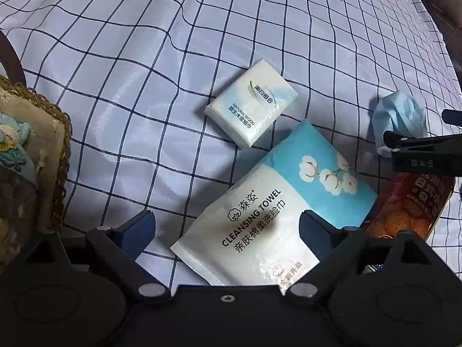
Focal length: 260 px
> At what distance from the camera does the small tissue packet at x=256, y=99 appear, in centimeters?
The distance from the camera to the small tissue packet at x=256, y=99 is 22.3 cm.
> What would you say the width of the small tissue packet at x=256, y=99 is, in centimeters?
To fit around the small tissue packet at x=256, y=99, the fingers should spread 4.9 cm.
